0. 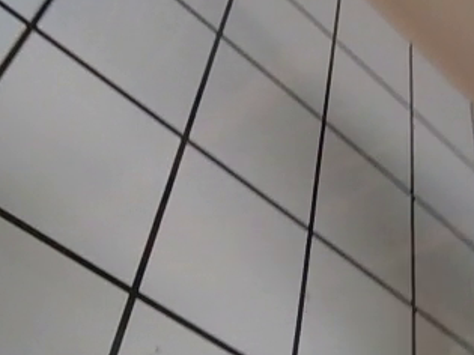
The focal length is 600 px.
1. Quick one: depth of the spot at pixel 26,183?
about 24.9 centimetres
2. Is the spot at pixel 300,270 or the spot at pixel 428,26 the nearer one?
the spot at pixel 300,270
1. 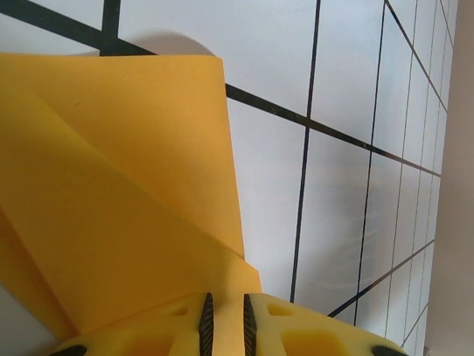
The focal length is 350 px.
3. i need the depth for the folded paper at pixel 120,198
about 7.3 centimetres
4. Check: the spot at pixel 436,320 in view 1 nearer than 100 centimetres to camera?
yes
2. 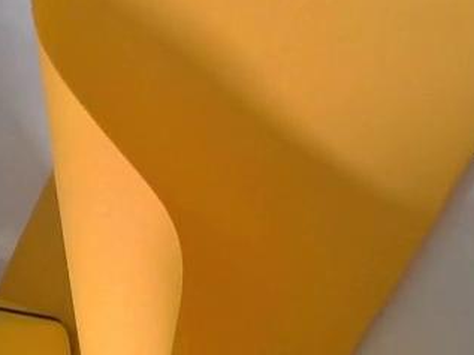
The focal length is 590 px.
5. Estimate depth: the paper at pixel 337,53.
about 12.2 centimetres
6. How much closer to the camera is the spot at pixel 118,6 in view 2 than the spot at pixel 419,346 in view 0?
24.7 centimetres
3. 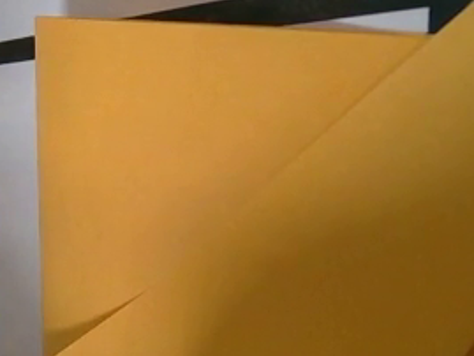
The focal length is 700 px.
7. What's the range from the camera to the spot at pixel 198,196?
about 8.6 centimetres
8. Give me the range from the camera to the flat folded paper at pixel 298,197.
about 7.4 centimetres
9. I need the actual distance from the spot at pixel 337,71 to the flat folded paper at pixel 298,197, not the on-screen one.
about 1.3 centimetres
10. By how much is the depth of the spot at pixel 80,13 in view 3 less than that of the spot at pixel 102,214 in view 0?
16.4 centimetres
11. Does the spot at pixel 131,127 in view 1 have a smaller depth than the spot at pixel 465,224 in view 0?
yes
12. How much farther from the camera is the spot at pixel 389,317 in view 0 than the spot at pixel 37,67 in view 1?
32.7 centimetres
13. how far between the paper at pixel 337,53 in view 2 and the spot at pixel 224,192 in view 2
about 3.6 centimetres
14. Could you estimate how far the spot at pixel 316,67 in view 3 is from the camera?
about 7.3 centimetres
